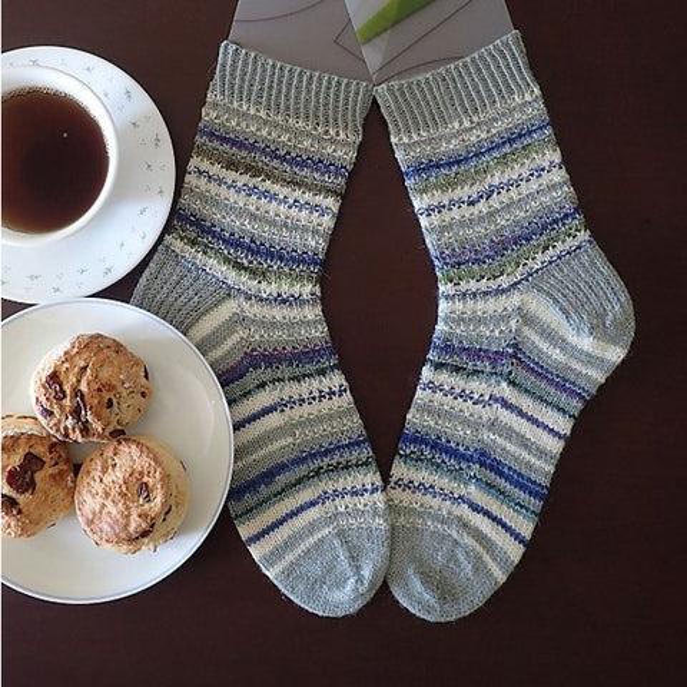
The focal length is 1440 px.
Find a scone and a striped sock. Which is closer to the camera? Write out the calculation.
Scone: pixel (90, 388), depth ≈ 76.7 cm
Striped sock: pixel (490, 328), depth ≈ 85.5 cm
Comparison: 76.7 < 85.5
Closer to the camera: scone
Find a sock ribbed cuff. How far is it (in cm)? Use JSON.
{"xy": [458, 90], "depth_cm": 85.2}
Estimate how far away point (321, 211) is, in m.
0.846
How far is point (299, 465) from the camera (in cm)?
83.5
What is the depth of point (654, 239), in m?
0.855
